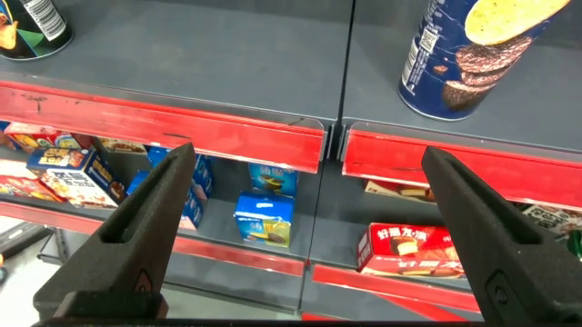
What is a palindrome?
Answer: A palindrome is a word or phrase that reads the same forwards and backwards.
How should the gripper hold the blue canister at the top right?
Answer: Gently around its sides, without crushing it.
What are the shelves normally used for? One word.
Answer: Storage
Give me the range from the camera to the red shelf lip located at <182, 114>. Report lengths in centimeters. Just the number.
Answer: 24.3
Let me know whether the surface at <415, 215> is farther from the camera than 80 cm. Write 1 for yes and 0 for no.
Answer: 0
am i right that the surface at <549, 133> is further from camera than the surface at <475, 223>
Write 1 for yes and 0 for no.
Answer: 1
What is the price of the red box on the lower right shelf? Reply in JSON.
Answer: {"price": null, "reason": "can't tell from the photo"}
